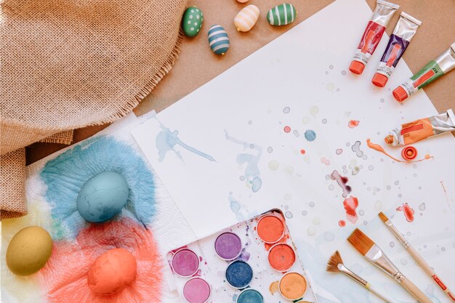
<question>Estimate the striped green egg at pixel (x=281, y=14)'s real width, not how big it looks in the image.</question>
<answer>approx. 2.2 cm</answer>
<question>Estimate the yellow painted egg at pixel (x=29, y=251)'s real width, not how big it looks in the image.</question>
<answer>approx. 4.1 cm</answer>
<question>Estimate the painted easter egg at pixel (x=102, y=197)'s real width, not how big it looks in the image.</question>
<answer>approx. 4.5 cm</answer>
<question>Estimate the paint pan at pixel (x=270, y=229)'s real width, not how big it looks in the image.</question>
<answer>approx. 2.9 cm</answer>
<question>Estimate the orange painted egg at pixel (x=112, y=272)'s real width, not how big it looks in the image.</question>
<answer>approx. 4.0 cm</answer>
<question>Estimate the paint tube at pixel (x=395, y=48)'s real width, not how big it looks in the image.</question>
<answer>approx. 2.0 cm</answer>
